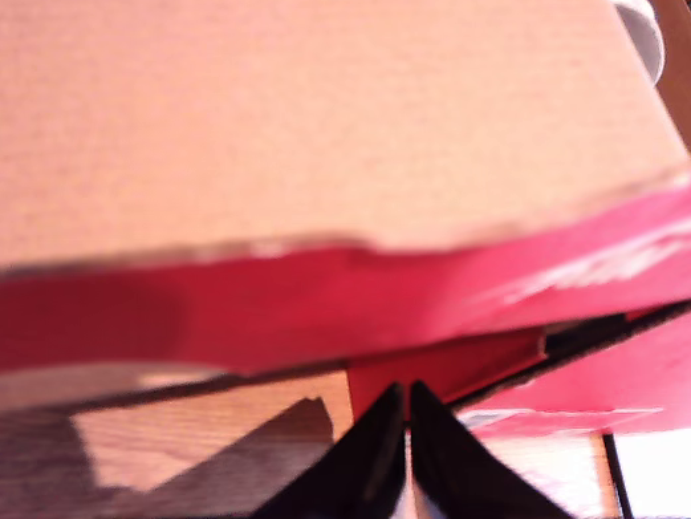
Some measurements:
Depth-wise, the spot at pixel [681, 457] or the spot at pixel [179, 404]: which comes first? the spot at pixel [179, 404]
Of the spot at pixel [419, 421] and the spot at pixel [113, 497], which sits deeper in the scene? the spot at pixel [113, 497]
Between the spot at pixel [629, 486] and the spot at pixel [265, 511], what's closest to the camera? the spot at pixel [265, 511]
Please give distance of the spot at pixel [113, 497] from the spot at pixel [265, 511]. ~7.5cm
